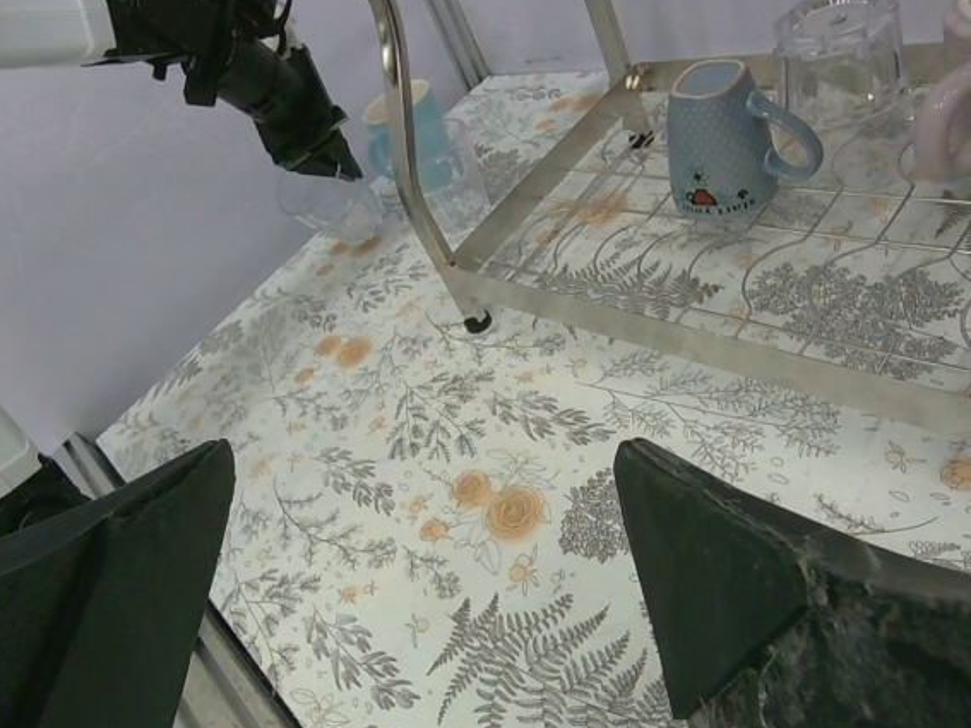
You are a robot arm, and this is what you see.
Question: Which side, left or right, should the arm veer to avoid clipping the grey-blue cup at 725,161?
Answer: left

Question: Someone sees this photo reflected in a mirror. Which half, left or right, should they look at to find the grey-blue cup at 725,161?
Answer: left

